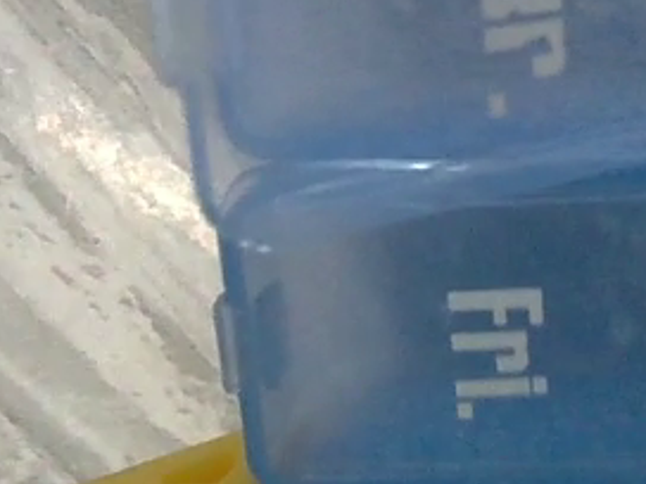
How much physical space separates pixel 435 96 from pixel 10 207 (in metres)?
0.065

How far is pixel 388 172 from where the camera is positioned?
7.0 cm

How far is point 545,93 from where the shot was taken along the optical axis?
0.217 feet

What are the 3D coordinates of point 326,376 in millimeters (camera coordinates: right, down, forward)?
(1, 10, 75)

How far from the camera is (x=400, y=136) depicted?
0.069m

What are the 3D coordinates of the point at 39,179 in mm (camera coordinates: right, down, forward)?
(-32, -8, 113)

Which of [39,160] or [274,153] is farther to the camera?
[39,160]

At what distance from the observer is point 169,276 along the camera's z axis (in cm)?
11.0

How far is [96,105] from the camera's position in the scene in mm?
107

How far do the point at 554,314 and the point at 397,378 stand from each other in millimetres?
13

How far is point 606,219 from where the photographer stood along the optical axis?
6.8cm

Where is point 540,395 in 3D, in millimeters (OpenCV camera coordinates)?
(17, 12, 72)

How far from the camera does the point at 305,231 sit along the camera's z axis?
72 millimetres

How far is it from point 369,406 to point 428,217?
1.6 cm

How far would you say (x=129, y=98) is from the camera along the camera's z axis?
105mm

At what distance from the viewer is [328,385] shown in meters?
0.076

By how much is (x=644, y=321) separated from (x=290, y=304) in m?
0.027

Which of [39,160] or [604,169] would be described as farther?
[39,160]

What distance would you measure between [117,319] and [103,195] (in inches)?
0.58
